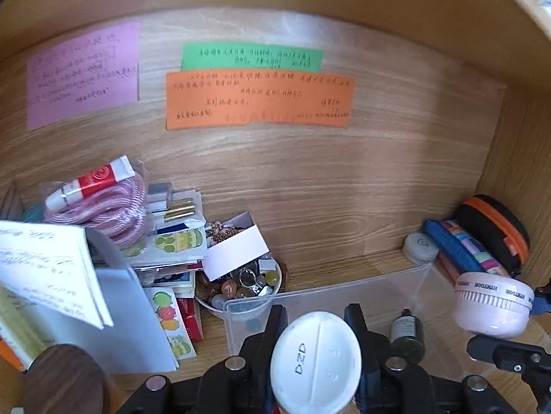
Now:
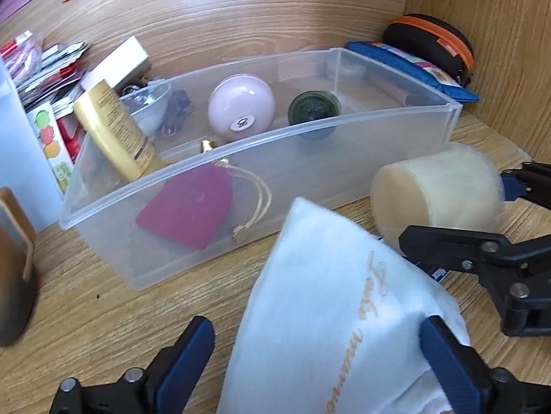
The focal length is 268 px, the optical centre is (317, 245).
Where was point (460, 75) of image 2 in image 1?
[514, 271]
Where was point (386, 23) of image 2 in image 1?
[461, 198]
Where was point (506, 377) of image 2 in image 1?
on the gripper
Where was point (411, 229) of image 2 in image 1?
moved
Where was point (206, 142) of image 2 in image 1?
hidden
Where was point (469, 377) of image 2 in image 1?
on the gripper
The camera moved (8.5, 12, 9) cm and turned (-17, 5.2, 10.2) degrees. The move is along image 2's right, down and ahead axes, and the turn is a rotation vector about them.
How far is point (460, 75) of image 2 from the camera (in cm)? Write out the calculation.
In image 1: (514, 271)
Lens distortion: too large to triangulate
Depth by eye ≈ 28.8 cm
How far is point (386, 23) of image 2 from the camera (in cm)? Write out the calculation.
In image 1: (461, 198)
Lens distortion: too large to triangulate
Depth by eye ≈ 34.6 cm
